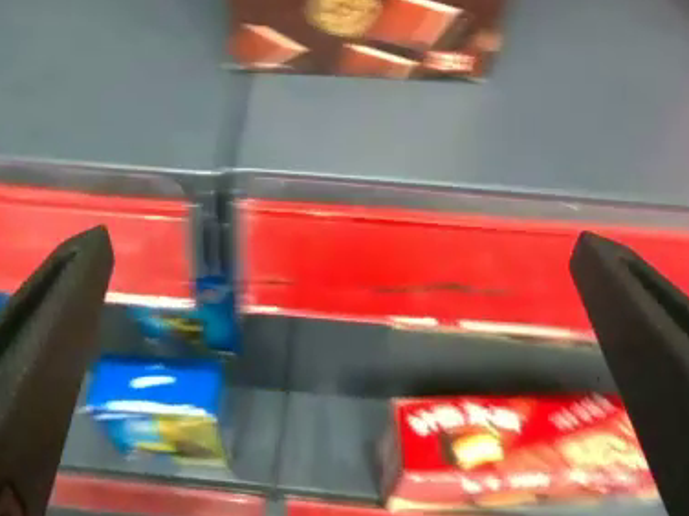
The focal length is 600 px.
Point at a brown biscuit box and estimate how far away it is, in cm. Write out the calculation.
Pixel: (365, 8)
Edges: (231, 9), (501, 9)
Apparent size = 501 − 231 = 270 px
Physical size ≈ 8.9 cm
Distance from the camera = focal length × physical size ÷ apparent size = 600 × 8.9 ÷ 270 = 19.8 cm
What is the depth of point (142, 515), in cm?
52.3
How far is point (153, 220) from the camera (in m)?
0.200
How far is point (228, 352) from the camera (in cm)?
56.0
